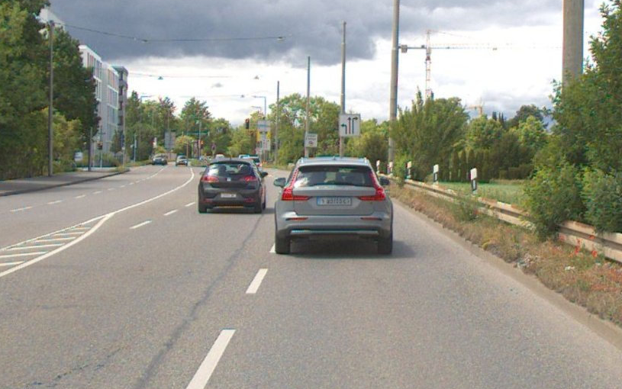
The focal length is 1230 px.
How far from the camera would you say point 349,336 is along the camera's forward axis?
1062cm

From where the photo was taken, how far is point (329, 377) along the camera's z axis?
28.7ft

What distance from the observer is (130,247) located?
20992 millimetres

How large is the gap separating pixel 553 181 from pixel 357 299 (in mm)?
4576

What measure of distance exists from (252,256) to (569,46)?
18.8ft

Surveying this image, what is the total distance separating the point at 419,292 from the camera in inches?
552

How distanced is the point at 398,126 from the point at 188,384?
38.2 meters

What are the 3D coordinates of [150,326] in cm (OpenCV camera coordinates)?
(-144, 113, 1119)

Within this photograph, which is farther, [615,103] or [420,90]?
[420,90]

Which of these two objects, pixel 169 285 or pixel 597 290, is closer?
pixel 597 290

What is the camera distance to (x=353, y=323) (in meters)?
11.4

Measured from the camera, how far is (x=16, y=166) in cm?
7635

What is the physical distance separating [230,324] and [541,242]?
7061mm

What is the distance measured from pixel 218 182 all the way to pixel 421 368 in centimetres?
2388

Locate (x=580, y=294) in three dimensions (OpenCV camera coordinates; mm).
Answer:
(2661, 939, 12086)

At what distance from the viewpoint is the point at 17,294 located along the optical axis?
1373 cm

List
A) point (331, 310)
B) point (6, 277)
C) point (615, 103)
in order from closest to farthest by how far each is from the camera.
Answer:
point (331, 310) < point (615, 103) < point (6, 277)

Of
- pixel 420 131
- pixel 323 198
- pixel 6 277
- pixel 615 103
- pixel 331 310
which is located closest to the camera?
pixel 331 310

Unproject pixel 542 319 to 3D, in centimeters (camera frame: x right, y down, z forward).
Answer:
(221, 114, 1171)

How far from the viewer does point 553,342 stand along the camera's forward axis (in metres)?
10.3

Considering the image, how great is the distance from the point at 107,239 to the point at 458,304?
1138 cm

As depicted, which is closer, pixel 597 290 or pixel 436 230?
pixel 597 290

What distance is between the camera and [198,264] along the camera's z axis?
58.0 ft
